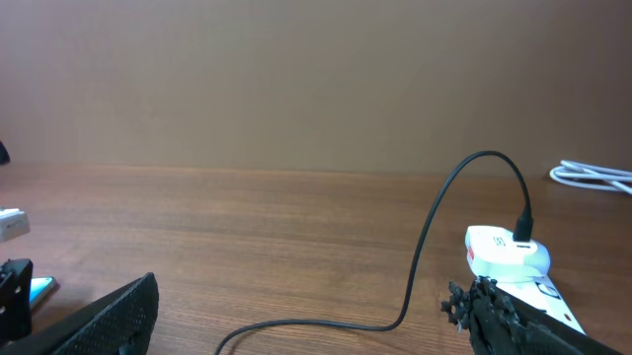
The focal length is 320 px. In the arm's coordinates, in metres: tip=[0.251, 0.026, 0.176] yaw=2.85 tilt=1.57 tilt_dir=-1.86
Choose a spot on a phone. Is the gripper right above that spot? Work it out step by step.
Phone: pixel (42, 284)
Going straight down, the gripper lands: below the picture
Gap right in the picture ≈ -0.317 m
Gap up in the picture ≈ 0.201 m
Picture right, in the arm's axes = (cos(yaw), sin(yaw)) = (cos(2.85), sin(2.85)) = (-0.958, 0.287)
Picture up, in the arm's axes = (-sin(yaw), cos(yaw)) = (-0.287, -0.958)
Move = gap right × picture right + gap up × picture up = -0.317 × (-0.958, 0.287) + 0.201 × (-0.287, -0.958) = (0.246, -0.284) m
Target = tip + move = (0.251, 0.026) + (0.246, -0.284) = (0.497, -0.258) m
Distance to move = √(0.246² + (-0.284)²) = 0.376 m
Lined up (within 0.02 m)? 0.376 ≥ 0.02, so no
